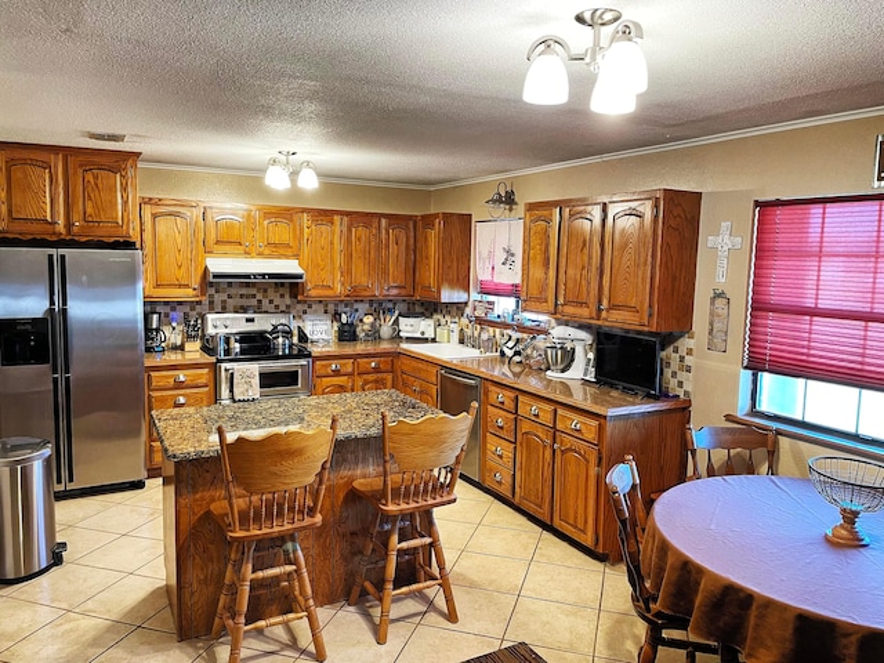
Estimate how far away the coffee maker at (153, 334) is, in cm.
529.7
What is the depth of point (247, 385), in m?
5.066
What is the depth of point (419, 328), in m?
6.324
